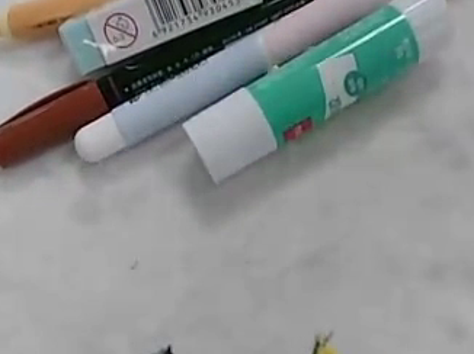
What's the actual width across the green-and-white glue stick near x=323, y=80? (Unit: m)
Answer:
~0.019 m.
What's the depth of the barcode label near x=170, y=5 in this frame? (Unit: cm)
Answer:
~20.7 cm.
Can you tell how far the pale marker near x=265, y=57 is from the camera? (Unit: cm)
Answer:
~20.9 cm.
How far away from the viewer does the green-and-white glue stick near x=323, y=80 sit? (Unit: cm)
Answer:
~19.1 cm.
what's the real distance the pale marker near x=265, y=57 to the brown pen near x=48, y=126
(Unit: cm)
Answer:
~7.2 cm.
